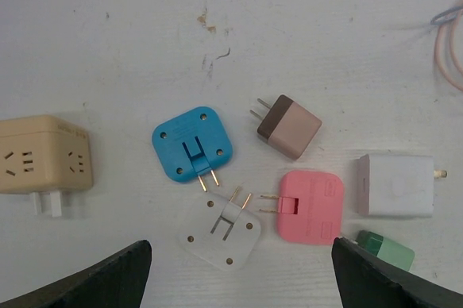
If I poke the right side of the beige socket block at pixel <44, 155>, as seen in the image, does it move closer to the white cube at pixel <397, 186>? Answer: no
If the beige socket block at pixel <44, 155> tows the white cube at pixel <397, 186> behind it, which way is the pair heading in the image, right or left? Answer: left
